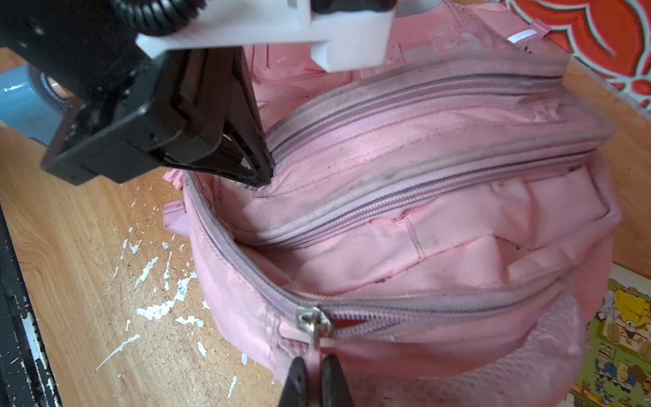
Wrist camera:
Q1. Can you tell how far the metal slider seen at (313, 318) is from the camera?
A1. 9.6 centimetres

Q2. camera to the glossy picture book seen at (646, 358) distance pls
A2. 27.3 centimetres

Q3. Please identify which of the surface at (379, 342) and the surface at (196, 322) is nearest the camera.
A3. The surface at (379, 342)

